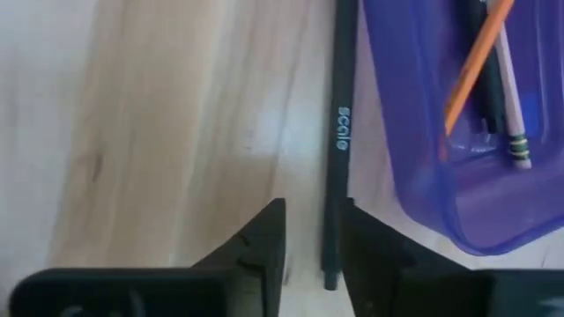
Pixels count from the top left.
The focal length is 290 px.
<question>sideways and vertical correction to aim the gripper at the orange pencil?</question>
<answer>right 8.4 cm / up 6.4 cm</answer>
<question>Is the gripper lined up with the purple supply box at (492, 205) to within 4 cm? True or false?</question>
<answer>false</answer>
<question>How far away along the pointing direction is the orange pencil from the gripper fingertips?</question>
<answer>4.8 cm</answer>
<question>Is the gripper going to be short of the purple supply box even after moving 4 cm in the direction it points? True or false?</question>
<answer>false</answer>
